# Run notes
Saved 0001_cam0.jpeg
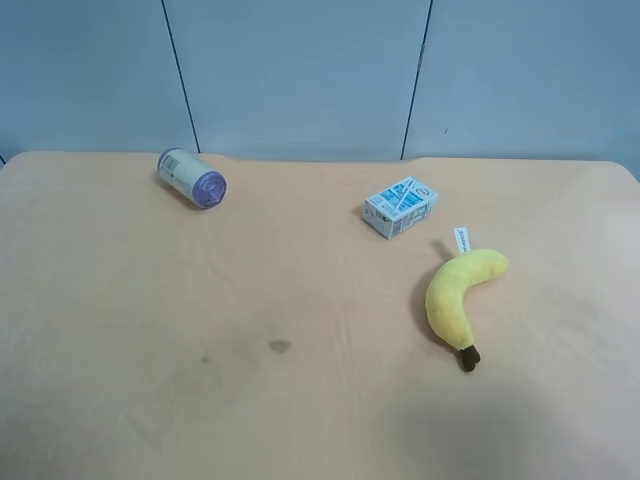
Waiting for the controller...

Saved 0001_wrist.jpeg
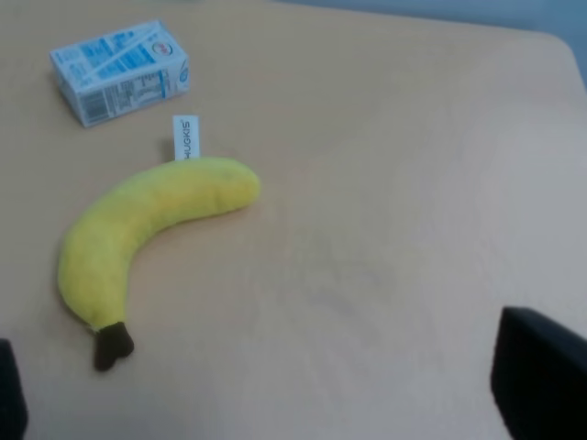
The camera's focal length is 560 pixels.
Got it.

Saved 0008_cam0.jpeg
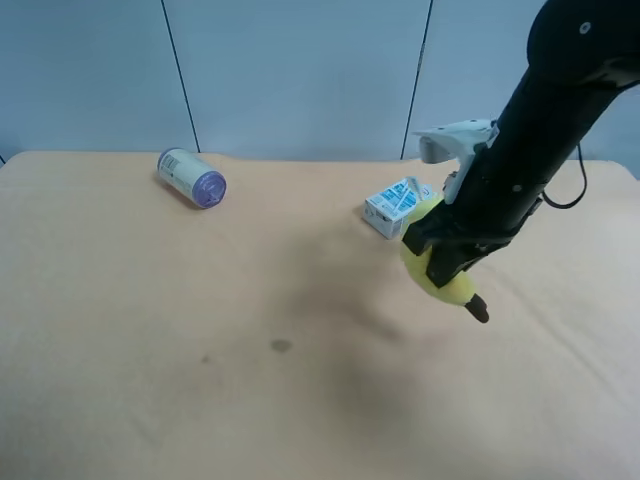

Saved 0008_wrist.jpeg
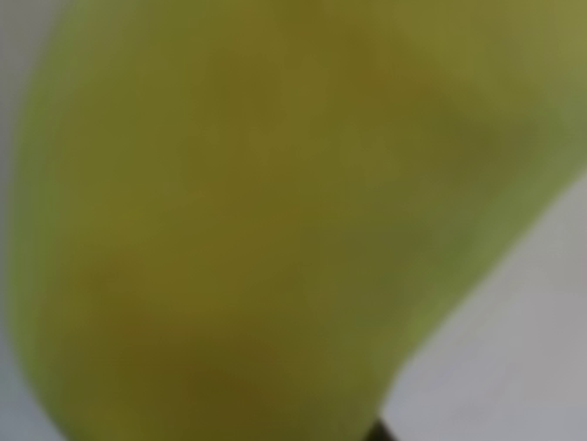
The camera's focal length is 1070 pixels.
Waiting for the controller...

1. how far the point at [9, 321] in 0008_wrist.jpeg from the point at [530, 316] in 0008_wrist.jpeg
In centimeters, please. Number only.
13
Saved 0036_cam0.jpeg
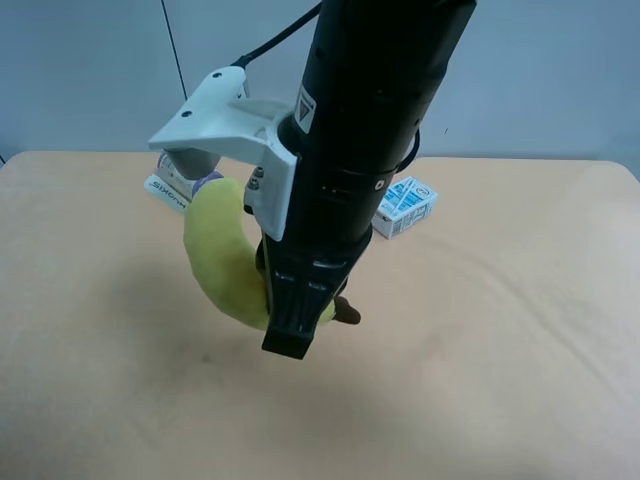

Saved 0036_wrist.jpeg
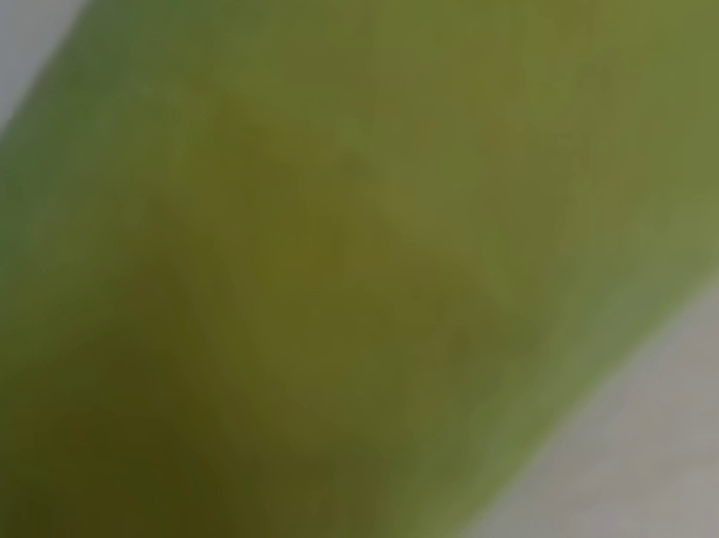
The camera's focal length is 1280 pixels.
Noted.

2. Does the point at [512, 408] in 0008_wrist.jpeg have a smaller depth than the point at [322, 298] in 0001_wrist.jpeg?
yes
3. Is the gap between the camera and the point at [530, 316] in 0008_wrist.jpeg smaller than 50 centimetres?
yes
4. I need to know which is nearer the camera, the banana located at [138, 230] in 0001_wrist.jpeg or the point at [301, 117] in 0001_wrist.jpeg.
banana located at [138, 230] in 0001_wrist.jpeg
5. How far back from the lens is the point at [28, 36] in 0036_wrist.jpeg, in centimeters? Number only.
31
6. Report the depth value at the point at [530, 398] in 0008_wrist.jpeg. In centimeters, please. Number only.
26
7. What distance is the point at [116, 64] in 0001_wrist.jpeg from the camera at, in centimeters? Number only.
47
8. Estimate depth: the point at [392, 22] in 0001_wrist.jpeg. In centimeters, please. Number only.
60
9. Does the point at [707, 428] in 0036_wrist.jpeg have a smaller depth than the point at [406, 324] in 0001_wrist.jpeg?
yes
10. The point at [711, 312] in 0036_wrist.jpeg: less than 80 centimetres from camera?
yes
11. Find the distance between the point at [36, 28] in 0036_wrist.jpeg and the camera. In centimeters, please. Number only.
31
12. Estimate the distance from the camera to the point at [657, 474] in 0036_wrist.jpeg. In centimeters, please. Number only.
32
